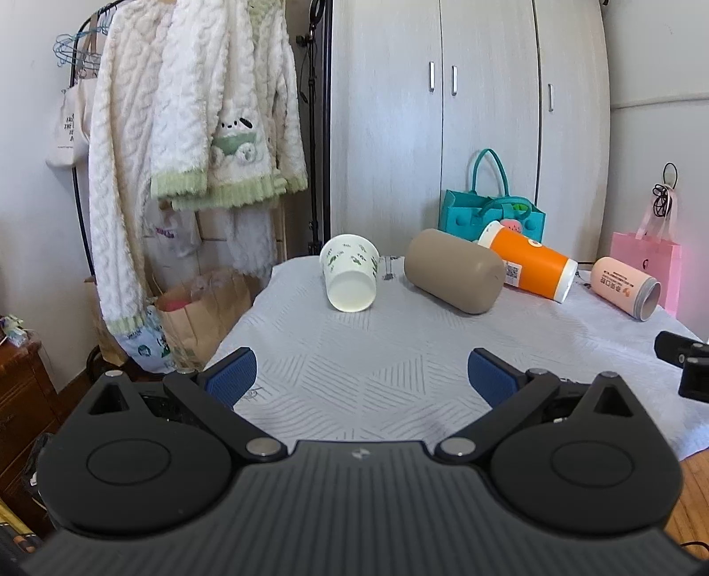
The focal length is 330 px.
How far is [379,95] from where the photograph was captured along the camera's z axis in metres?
0.89

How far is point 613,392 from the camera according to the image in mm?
70

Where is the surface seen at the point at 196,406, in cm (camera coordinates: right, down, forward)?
(-4.1, 3.4, 7.2)

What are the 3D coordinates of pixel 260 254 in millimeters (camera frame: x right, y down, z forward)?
(-313, -61, 1040)

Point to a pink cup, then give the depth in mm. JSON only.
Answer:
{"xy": [625, 288], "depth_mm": 341}

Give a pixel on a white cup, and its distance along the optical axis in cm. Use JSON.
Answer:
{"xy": [349, 276], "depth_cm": 34.5}

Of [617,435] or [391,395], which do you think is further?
[391,395]

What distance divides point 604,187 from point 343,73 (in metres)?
1.04

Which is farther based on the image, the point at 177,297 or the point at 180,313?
the point at 177,297

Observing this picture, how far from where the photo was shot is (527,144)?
938mm

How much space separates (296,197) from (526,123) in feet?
2.89

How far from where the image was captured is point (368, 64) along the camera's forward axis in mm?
854

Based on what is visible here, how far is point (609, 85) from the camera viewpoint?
0.85 metres

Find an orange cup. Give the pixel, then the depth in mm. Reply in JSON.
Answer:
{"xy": [527, 265], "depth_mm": 391}

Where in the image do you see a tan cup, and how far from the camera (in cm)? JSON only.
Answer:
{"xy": [451, 276], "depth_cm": 34.7}

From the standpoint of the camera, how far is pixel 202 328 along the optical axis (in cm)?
89.0

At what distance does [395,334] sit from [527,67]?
105.2 cm

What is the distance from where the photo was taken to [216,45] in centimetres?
49.7

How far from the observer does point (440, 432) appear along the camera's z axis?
0.20 metres

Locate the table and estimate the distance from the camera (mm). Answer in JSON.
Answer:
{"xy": [399, 354], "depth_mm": 286}

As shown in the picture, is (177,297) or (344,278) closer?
(344,278)

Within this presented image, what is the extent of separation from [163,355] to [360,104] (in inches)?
40.54
